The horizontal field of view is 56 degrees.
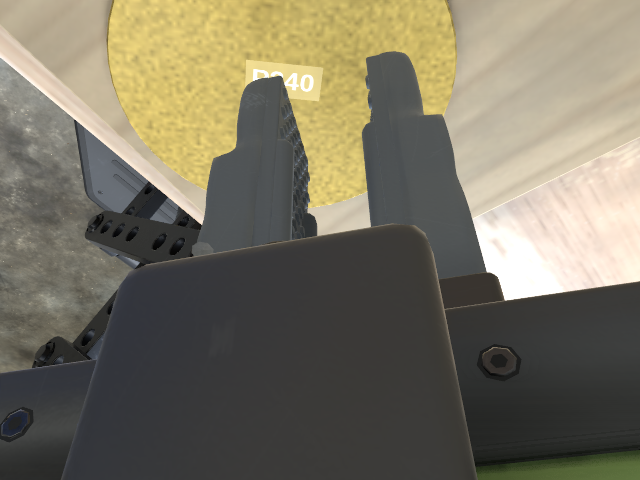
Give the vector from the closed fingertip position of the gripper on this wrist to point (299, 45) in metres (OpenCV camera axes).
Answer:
(-0.010, -0.021, 0.012)

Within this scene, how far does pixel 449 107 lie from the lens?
183 mm

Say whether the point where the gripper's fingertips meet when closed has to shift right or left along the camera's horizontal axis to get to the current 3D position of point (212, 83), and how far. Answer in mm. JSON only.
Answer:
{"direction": "left", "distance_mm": 35}

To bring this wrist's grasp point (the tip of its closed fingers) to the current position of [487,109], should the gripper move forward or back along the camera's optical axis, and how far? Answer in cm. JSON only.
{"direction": "forward", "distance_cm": 2.9}

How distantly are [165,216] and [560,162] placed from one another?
0.957m

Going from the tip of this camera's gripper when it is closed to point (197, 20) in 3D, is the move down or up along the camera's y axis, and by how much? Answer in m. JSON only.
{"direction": "up", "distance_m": 0.026}

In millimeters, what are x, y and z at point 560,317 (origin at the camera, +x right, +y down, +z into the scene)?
(28, 9, 70)

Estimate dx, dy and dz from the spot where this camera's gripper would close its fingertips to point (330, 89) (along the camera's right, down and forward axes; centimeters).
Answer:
(-0.1, -1.1, 2.2)

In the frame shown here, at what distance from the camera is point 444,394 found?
0.044m

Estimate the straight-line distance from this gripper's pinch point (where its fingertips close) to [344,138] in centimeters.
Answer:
3.4

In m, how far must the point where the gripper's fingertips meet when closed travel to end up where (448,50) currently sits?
0.040

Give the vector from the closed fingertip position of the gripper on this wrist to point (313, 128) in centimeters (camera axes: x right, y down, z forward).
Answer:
(-0.6, -0.2, 3.1)

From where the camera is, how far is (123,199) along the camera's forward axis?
3.471ft

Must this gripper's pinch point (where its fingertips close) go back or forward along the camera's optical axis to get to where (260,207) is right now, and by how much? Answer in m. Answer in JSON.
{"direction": "back", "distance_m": 0.042}

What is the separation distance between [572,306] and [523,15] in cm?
11.8

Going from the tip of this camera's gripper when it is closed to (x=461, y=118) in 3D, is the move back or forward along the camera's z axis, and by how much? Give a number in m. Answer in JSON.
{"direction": "forward", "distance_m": 0.031}

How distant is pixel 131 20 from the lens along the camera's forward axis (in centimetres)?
16.1

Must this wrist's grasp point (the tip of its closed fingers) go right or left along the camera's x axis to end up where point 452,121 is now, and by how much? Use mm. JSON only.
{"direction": "right", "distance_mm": 37}

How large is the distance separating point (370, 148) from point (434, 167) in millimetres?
15

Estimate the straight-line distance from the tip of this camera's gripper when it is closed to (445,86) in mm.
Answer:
41
